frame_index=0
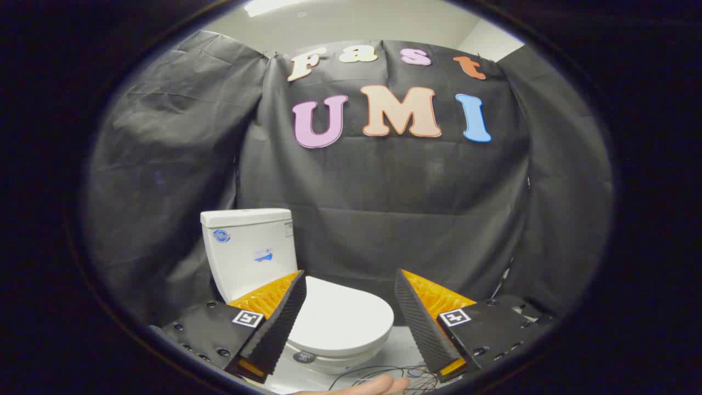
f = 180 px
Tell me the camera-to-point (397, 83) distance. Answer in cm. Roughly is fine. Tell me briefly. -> Close to 68 cm.
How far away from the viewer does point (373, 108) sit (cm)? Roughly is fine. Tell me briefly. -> About 71 cm from the camera.
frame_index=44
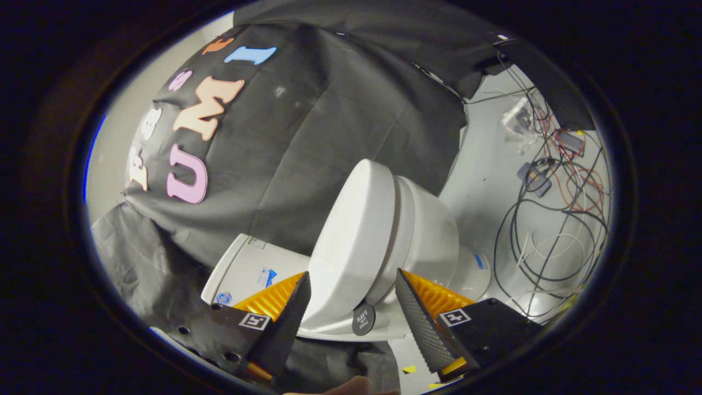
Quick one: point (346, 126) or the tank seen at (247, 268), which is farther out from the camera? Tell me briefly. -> That would be point (346, 126).
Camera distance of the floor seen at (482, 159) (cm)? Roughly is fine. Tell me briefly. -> It's about 53 cm away.
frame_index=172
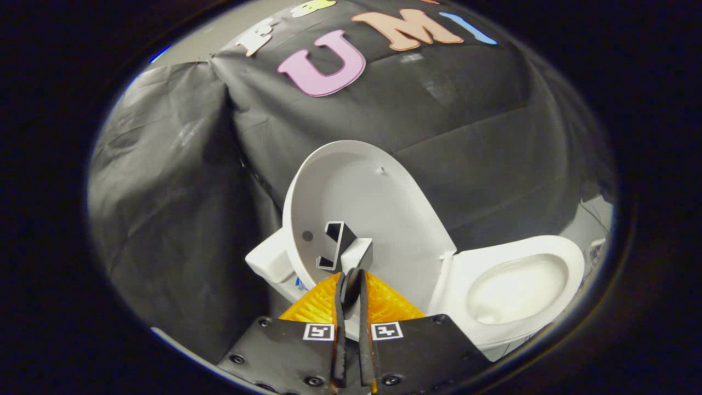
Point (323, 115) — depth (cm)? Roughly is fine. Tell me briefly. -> It's roughly 56 cm from the lens.
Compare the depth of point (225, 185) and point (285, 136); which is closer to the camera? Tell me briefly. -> Point (225, 185) is nearer the lens.
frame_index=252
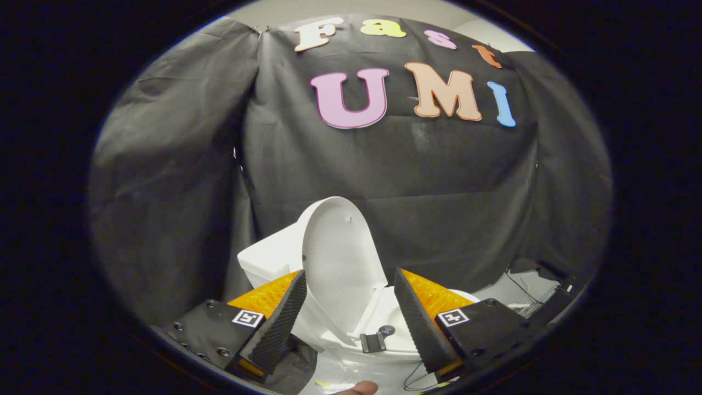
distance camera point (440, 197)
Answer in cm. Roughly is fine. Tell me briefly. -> 71 cm.
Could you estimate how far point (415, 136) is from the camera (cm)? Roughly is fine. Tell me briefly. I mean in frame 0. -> Its depth is about 71 cm.
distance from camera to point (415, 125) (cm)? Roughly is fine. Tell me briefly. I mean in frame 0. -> Looks like 70 cm.
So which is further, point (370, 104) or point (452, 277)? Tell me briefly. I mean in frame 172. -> Point (370, 104) sits farther back.
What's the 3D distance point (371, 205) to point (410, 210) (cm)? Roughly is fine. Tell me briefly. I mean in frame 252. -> roughly 17 cm
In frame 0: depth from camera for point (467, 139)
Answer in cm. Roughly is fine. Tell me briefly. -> 68 cm.
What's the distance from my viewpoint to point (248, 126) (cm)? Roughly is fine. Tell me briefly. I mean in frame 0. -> Estimated at 86 cm.
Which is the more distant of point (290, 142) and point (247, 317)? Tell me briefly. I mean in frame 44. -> It would be point (290, 142).
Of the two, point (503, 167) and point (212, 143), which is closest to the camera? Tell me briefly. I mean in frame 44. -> Point (503, 167) is in front.
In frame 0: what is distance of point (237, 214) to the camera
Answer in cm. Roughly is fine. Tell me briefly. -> 46 cm, roughly.
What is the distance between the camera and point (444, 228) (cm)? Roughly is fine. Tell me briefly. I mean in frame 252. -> I'd estimate 74 cm.
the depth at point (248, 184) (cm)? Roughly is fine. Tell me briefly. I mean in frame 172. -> About 62 cm.
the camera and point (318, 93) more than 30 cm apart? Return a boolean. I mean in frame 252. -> true
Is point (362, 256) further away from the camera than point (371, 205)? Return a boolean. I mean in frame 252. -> false
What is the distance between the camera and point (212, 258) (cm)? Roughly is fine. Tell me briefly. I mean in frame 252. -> The depth is 42 cm.
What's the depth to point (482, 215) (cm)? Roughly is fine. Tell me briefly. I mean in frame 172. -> It's roughly 55 cm from the lens.
